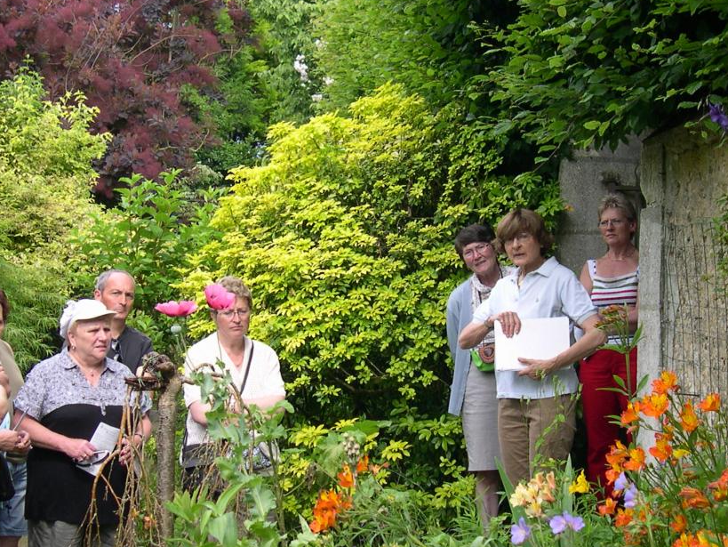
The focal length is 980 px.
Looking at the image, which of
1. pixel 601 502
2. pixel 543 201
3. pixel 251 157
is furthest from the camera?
pixel 251 157

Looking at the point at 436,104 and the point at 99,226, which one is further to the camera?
the point at 99,226

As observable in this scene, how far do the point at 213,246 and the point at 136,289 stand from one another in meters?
0.88

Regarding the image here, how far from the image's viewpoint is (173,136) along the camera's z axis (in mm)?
20691

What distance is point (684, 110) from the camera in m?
4.71

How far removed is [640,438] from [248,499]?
2.38 m

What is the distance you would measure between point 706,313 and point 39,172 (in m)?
11.5

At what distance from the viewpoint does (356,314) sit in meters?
6.27

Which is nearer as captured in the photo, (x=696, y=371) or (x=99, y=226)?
(x=696, y=371)

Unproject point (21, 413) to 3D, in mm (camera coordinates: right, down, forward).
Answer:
(-1599, 652, 4560)

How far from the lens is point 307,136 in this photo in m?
7.12

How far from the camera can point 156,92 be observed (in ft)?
67.2

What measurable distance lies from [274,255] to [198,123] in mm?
18381

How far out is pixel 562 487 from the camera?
2.64 meters

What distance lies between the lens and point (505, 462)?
526cm

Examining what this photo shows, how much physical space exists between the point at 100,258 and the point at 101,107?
12.3 metres

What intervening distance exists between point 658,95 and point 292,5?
912 inches

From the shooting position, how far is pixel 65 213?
1241 cm

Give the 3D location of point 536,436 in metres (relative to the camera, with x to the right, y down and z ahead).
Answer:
(0.89, 0.84, 5.04)

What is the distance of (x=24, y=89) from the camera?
603 inches

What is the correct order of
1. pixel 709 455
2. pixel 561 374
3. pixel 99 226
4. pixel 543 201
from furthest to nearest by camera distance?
1. pixel 99 226
2. pixel 543 201
3. pixel 561 374
4. pixel 709 455

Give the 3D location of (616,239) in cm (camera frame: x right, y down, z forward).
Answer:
(135, -18, 527)
